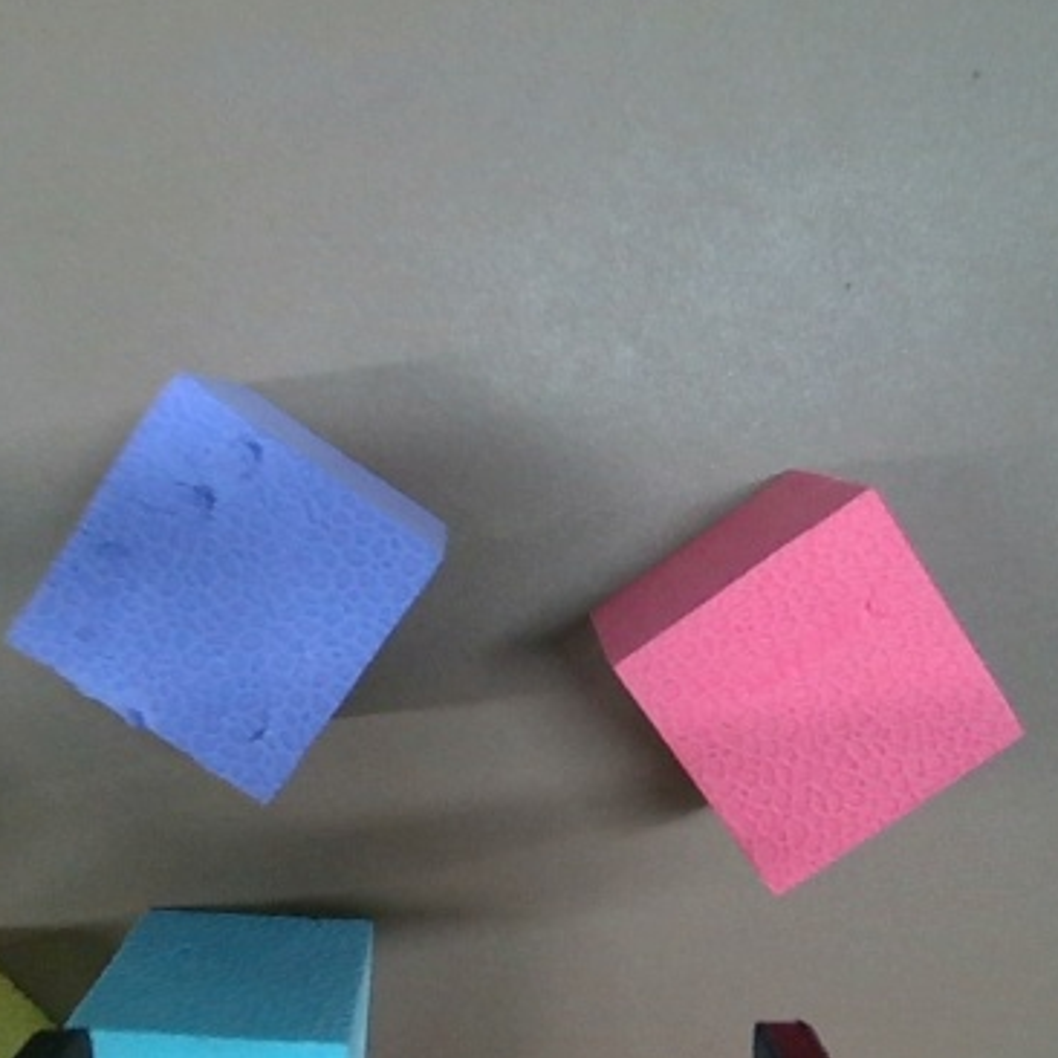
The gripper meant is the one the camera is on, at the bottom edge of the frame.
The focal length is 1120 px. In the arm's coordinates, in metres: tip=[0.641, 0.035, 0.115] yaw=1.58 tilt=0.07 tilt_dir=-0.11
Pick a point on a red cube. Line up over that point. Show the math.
Red cube: at (805, 677)
Going straight down, the gripper lands at: (455, 788)
Offset right in the picture ≈ 0.069 m
Offset up in the picture ≈ 0.040 m
Picture right, in the arm's axes = (cos(yaw), sin(yaw)) = (cos(1.58), sin(1.58)) = (-0.009, 1.000)
Picture up, in the arm's axes = (-sin(yaw), cos(yaw)) = (-1.000, -0.009)
Move = offset right · picture right + offset up · picture up = 0.069 · (-0.009, 1.000) + 0.040 · (-1.000, -0.009) = (-0.041, 0.069) m
Goal = tip + move = (0.641, 0.035) + (-0.041, 0.069) = (0.600, 0.104) m
Length of the move = √((-0.041)² + 0.069²) = 0.080 m
Lined up to begin with (within 0.02 m)? 0.080 ≥ 0.02, so no
